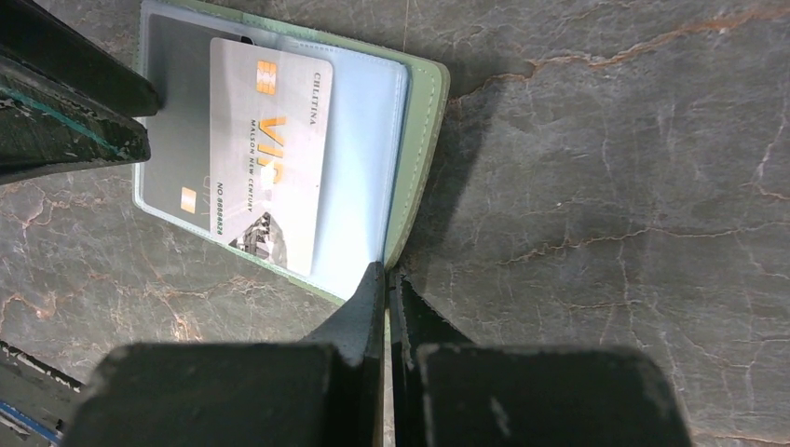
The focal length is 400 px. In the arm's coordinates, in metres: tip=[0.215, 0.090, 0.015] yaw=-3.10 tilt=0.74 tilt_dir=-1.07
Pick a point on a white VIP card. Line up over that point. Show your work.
White VIP card: at (270, 83)
Spot straight below the gripper: (400, 260)
Error right in the image ~ -0.046 m
Error up in the image ~ 0.068 m
Image right, in the arm's axes = (cos(yaw), sin(yaw)) = (cos(-3.10), sin(-3.10)) = (-0.999, -0.042)
Image up, in the arm's axes = (-sin(yaw), cos(yaw)) = (0.042, -0.999)
Move = error right * image right + error up * image up = -0.046 * (-0.999, -0.042) + 0.068 * (0.042, -0.999) = (0.049, -0.066) m
Target = tip + move = (0.215, 0.090) + (0.049, -0.066) = (0.264, 0.024) m
Length of the move = sqrt(0.049**2 + (-0.066)**2) = 0.082 m
Lined up already (within 0.02 m)? 0.082 >= 0.02, so no
